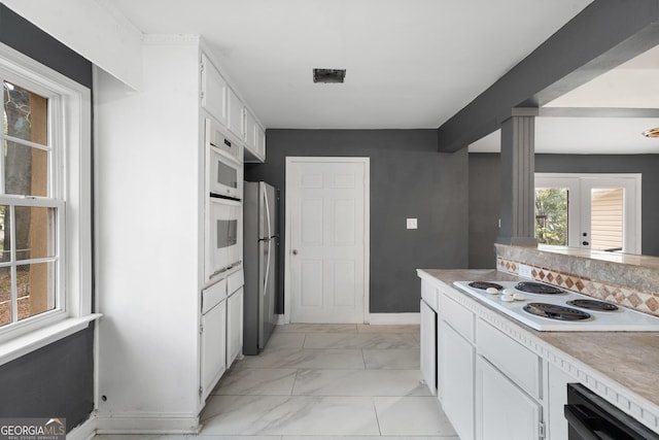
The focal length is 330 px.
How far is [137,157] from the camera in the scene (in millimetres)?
1955

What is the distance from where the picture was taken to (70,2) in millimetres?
1444

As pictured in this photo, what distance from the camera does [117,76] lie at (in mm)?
1767

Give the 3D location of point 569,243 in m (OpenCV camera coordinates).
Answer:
(3.70, 0.36, 5.04)

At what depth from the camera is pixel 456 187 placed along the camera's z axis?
13.2 ft

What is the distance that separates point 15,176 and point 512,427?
2432 millimetres

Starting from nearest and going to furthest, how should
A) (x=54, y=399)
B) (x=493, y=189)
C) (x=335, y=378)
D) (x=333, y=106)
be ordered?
(x=54, y=399), (x=335, y=378), (x=333, y=106), (x=493, y=189)

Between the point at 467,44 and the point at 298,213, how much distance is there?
8.32 feet

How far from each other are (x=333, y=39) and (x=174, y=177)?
4.15 feet

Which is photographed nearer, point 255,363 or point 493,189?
point 255,363

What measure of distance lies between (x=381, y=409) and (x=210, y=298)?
137 cm

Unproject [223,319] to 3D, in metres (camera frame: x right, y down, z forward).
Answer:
(-0.79, 0.75, 2.45)

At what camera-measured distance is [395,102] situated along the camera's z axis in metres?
3.08

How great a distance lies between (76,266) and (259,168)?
2378 mm

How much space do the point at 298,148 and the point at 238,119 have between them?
129cm

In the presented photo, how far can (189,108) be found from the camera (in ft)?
6.40

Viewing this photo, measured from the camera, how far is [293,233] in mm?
3992

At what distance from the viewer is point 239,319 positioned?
2.86m

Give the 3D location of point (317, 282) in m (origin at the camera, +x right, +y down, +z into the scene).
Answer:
(-0.15, 0.77, 4.02)

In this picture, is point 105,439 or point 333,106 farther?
point 333,106

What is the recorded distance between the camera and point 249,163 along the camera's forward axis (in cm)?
398

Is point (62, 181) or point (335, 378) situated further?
point (335, 378)

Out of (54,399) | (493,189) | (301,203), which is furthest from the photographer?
(493,189)
